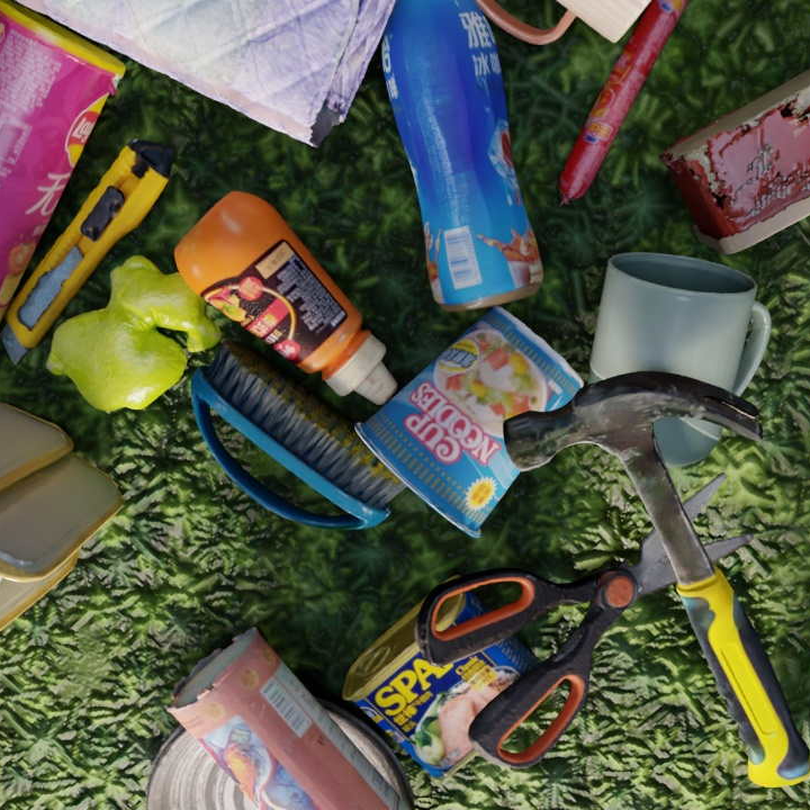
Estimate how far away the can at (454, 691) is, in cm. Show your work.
Edge pixels: (481, 603), (374, 722)
True size across the view ≈ 10.2 cm
Apparent size = sqrt((481 - 374)^2 + (722 - 603)^2) = 160 px
Focal length ≈ 1030 px
Distance from the camera = focal length * true size / apparent size = 1030 * 10.2 / 160 = 65.7 cm
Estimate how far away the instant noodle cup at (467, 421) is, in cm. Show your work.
Edge pixels: (539, 336), (409, 489)
True size across the view ≈ 11.7 cm
Apparent size = sqrt((539 - 409)^2 + (489 - 336)^2) = 201 px
Distance from the camera = focal length * true size / apparent size = 1030 * 11.7 / 201 = 60.0 cm
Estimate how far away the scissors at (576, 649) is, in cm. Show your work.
Edge pixels: (415, 638), (674, 579)
True size across the view ≈ 16.2 cm
Apparent size = sqrt((674 - 415)^2 + (638 - 579)^2) = 266 px
Distance from the camera = focal length * true size / apparent size = 1030 * 16.2 / 266 = 62.7 cm
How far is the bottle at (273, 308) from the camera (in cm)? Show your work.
Edge pixels: (202, 216), (388, 400)
True size across the view ≈ 15.3 cm
Apparent size = sqrt((388 - 202)^2 + (400 - 216)^2) = 262 px
Distance from the camera = focal length * true size / apparent size = 1030 * 15.3 / 262 = 60.1 cm
